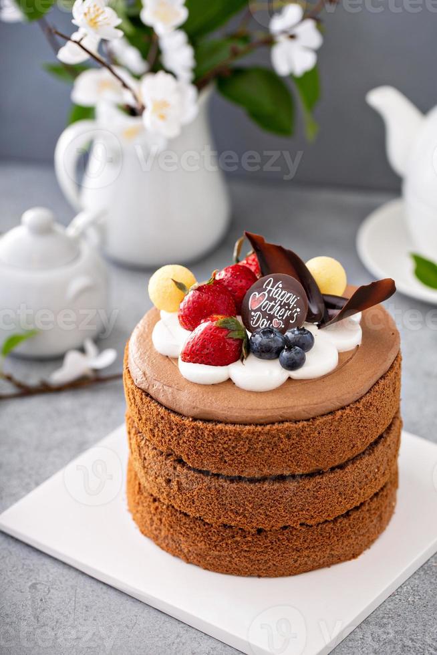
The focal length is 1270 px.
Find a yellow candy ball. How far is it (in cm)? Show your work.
Location: (168, 287)
Endpoints: (156, 307), (182, 266)
Span in the image = √((182 - 156)² + (307 - 266)²) = 49 px
True span ≈ 2.7 cm
Distance from the camera = focal length · true span / span in the image = 1270 · 2.7 / 49 = 70.0 cm
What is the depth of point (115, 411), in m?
0.87
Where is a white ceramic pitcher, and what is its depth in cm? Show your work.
Location: (146, 187)
Endpoints: (61, 135), (223, 234)
Span in the image = √((223 - 61)² + (234 - 135)²) = 190 px
True span ≈ 15.0 cm
Distance from the camera = focal length · true span / span in the image = 1270 · 15.0 / 190 = 100.3 cm
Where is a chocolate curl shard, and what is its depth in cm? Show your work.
Location: (292, 269)
Endpoints: (250, 232), (329, 319)
Span in the image = √((329 - 250)² + (319 - 232)²) = 118 px
True span ≈ 6.7 cm
Distance from the camera = focal length · true span / span in the image = 1270 · 6.7 / 118 = 72.1 cm
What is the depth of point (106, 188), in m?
1.00
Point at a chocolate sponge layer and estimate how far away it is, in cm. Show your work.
Location: (268, 438)
Endpoints: (146, 438), (389, 424)
Span in the image = √((389 - 146)² + (438 - 424)²) = 243 px
True span ≈ 12.7 cm
Distance from the camera = focal length · true span / span in the image = 1270 · 12.7 / 243 = 66.4 cm
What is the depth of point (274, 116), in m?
1.03
